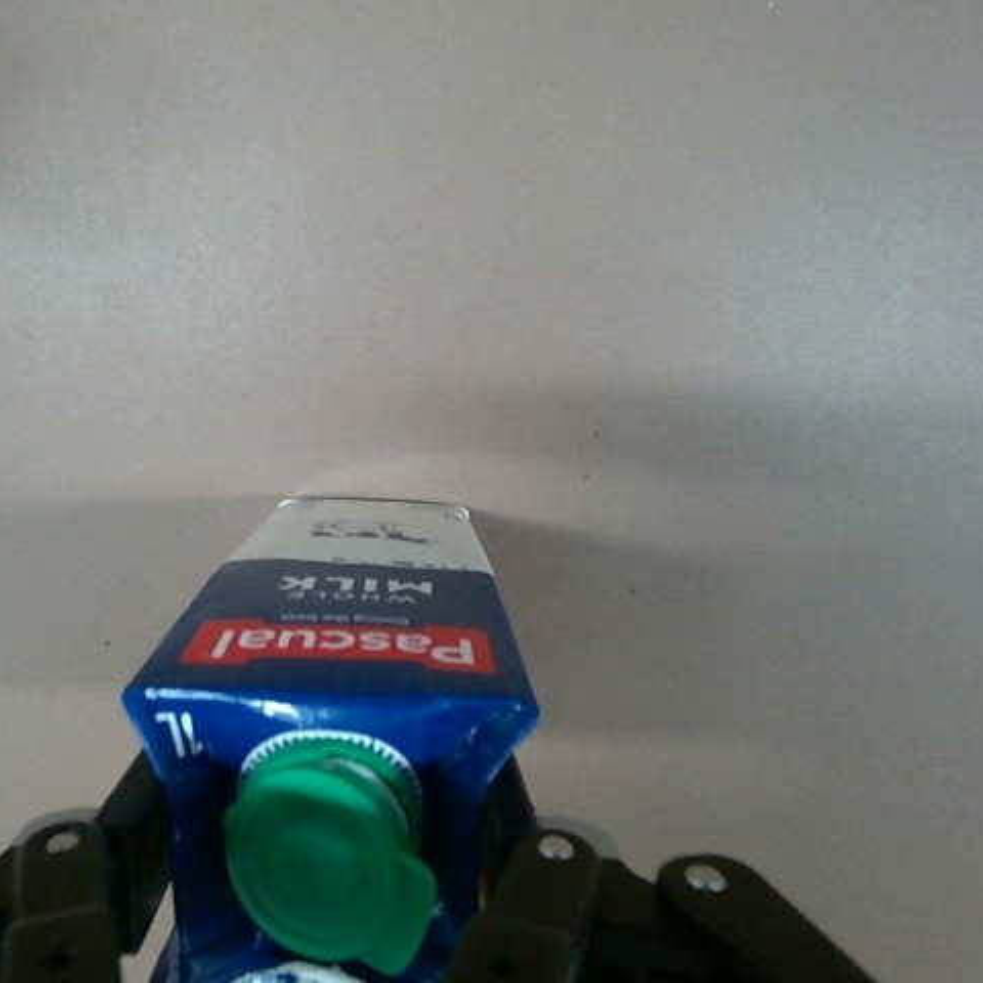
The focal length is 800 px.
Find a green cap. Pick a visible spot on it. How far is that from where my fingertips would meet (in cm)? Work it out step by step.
Where the fingertips would meet: pixel (329, 800), depth ≈ 16.4 cm
Green cap: pixel (328, 875), depth ≈ 12.2 cm
Ahead = object depth - fingertip depth = 12.2 - 16.4 = -4.2 cm
Right of the fingertips ≈ 0.3 cm
Down from the fingertips ≈ -0.4 cm
Straight-line distance = sqrt(ahead^2 + right^2 + down^2) = sqrt((-4.2)^2 + 0.3^2 + (-0.4)^2) = 4.2 cm
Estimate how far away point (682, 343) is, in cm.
29.7
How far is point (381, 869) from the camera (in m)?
0.120
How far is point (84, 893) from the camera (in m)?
0.100
